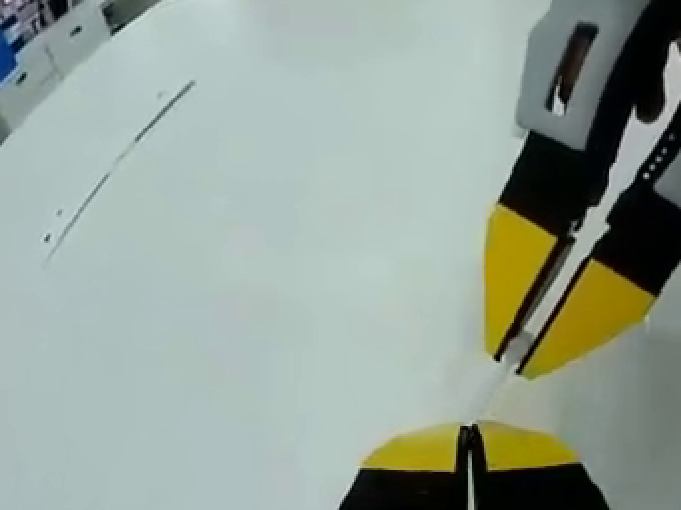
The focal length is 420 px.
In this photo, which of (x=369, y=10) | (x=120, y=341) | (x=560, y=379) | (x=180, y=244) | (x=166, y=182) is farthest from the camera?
(x=369, y=10)

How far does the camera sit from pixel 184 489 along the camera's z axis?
0.20 meters

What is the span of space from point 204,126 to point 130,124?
0.15m

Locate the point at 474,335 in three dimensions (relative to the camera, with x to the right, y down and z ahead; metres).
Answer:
(0.070, 0.043, 0.213)

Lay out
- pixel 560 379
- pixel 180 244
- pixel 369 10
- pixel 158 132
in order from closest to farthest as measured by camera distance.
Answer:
pixel 560 379 < pixel 180 244 < pixel 158 132 < pixel 369 10

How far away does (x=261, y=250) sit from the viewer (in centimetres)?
29.2

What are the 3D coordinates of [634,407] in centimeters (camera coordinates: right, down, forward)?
(13.8, 7.9, 16.1)

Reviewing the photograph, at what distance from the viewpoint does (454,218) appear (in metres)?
0.26

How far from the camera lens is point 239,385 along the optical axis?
23.5 centimetres

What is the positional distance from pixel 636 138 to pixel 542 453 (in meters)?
0.29

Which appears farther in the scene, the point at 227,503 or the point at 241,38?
the point at 241,38

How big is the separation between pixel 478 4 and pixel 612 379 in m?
0.49

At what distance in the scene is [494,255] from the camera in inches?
4.54

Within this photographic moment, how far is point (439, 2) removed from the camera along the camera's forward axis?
48.6 cm

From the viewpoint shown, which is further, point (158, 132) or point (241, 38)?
point (241, 38)

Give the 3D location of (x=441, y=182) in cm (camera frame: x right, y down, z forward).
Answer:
(6.9, -5.1, 28.6)

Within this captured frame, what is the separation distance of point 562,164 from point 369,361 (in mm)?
155

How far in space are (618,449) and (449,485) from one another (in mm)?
138

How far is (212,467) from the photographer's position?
0.685 feet

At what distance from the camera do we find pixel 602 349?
7.25 inches

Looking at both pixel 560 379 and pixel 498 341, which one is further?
pixel 560 379

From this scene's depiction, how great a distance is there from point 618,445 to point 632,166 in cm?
20.3

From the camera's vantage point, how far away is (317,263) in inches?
10.66
